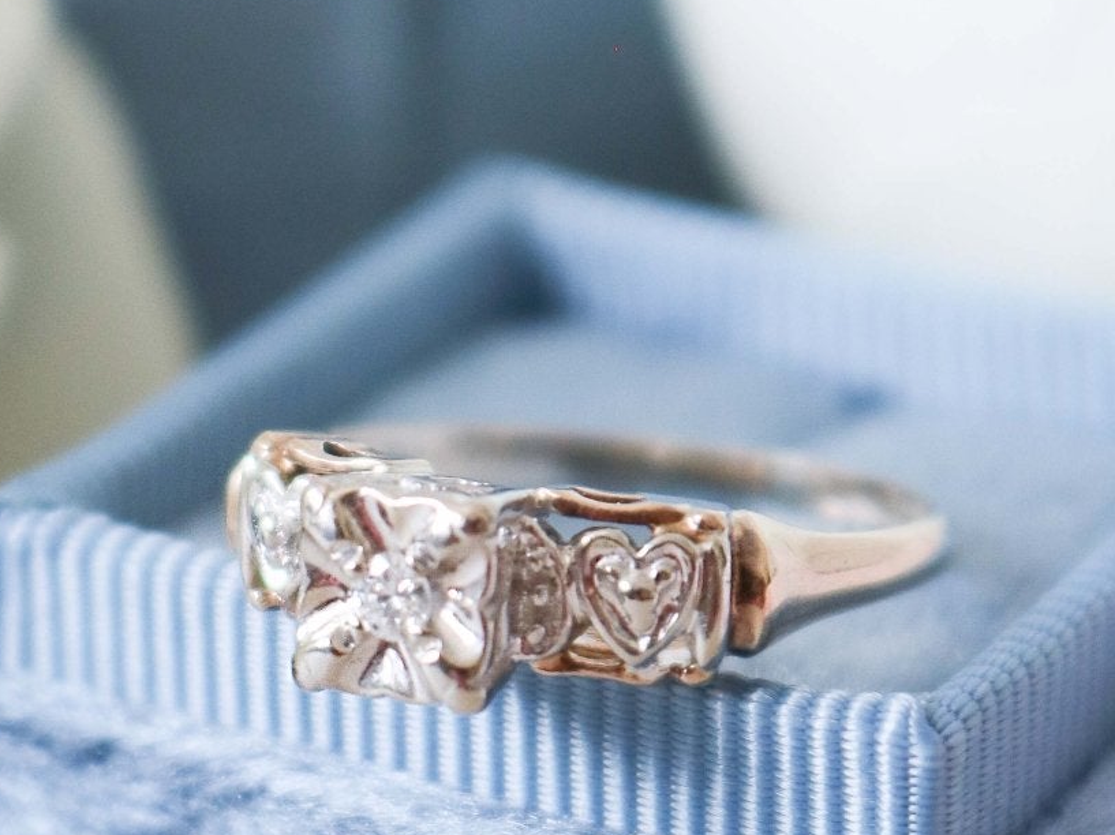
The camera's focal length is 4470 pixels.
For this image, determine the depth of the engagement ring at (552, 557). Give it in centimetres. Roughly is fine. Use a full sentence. The depth of the engagement ring at (552, 557) is 13 cm.
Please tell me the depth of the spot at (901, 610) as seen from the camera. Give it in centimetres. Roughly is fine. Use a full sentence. Measured from the camera, the spot at (901, 610) is 14 cm away.
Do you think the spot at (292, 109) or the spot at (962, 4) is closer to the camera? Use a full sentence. Between the spot at (292, 109) and the spot at (962, 4), the one closer to the camera is the spot at (962, 4).
